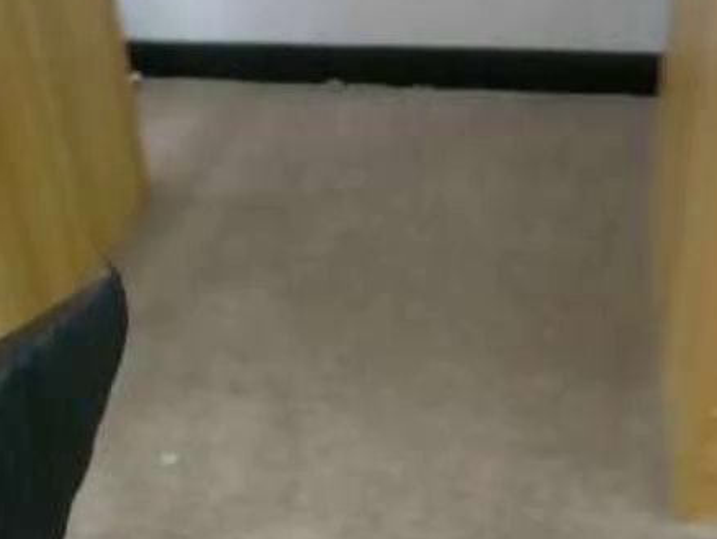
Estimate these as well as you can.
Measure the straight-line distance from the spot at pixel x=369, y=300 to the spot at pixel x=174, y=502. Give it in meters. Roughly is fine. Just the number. 0.27
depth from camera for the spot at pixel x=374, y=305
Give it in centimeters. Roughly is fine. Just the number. 86
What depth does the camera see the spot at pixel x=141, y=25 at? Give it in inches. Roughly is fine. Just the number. 51
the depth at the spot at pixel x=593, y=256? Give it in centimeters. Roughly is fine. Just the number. 89
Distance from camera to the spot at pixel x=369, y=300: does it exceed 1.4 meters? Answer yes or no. no
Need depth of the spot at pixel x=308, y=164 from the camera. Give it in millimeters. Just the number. 1087
